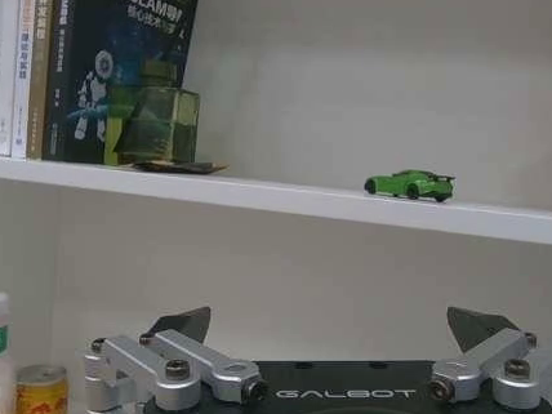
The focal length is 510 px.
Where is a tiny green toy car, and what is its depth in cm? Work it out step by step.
Position in the image: (408, 185)
Edge pixels: (367, 180), (453, 188)
Apparent size = √((453 - 367)² + (188 - 180)²) = 86 px
Real size ≈ 7.5 cm
Distance from the camera = focal length · real size / apparent size = 510 · 7.5 / 86 = 44.5 cm
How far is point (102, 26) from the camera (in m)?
0.53
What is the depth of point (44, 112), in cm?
50.3
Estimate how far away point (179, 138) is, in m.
0.54
